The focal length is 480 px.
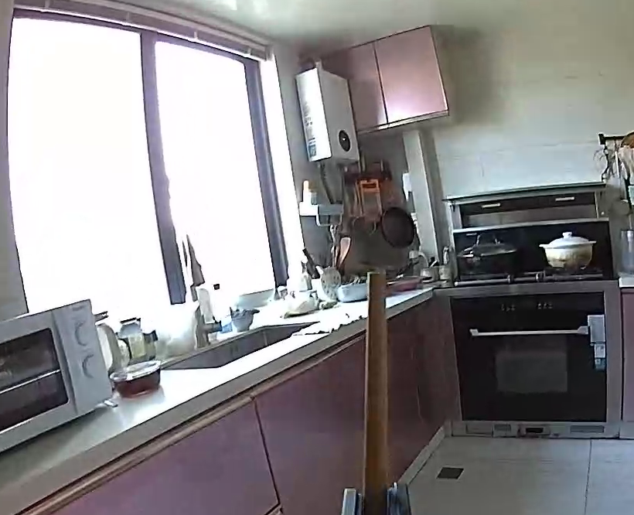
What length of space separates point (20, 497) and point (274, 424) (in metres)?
0.707

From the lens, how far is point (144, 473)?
80.8 cm

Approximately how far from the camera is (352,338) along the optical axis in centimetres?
160.4

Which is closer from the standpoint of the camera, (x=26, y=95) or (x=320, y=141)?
(x=26, y=95)

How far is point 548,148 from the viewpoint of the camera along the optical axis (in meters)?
2.428

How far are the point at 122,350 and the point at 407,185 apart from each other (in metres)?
2.007

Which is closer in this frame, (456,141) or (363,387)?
(363,387)

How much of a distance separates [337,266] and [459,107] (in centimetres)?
125.0

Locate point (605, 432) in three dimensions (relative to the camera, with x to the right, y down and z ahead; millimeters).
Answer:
(1382, 769, 1847)

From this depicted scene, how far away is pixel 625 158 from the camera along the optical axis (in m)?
2.148

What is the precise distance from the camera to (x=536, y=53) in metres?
2.410

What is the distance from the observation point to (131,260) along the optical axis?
1.698 metres

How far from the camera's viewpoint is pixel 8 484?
1.970 feet

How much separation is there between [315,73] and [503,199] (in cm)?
124.4

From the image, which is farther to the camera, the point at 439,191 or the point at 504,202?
the point at 439,191

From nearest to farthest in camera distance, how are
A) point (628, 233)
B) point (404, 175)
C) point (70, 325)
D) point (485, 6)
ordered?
point (70, 325)
point (628, 233)
point (485, 6)
point (404, 175)

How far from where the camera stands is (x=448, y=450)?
2122mm

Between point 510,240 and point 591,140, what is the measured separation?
2.565ft

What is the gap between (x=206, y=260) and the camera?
2047mm

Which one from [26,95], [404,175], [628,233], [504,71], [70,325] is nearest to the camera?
[70,325]

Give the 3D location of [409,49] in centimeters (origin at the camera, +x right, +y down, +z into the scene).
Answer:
(48.6, -124.6, 255.6)

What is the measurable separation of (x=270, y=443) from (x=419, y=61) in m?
2.238

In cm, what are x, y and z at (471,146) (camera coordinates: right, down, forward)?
(87.7, -69.3, 267.1)
